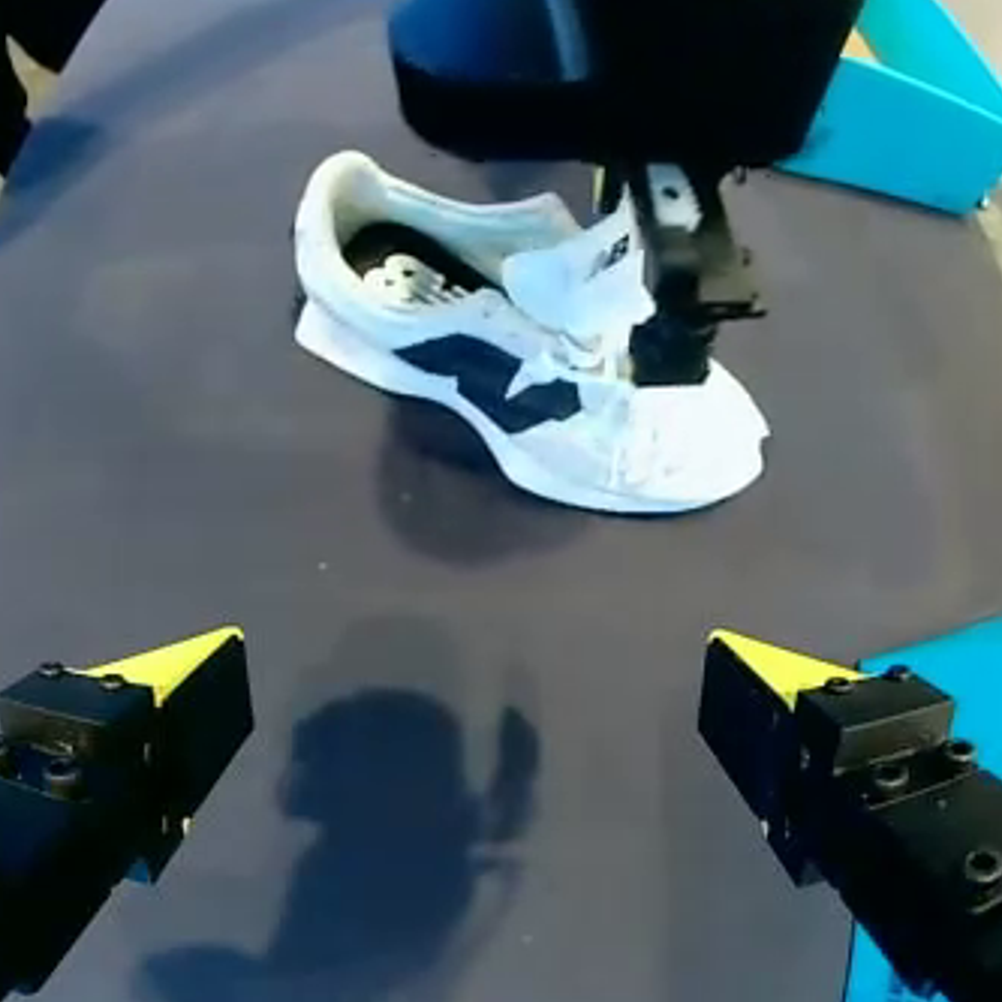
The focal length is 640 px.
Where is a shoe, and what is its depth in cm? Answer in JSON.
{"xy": [491, 311], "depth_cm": 29.7}
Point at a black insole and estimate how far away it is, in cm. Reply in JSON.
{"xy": [365, 251], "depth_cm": 35.0}
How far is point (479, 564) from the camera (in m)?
0.342
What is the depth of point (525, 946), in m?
0.259
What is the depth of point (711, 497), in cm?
34.2
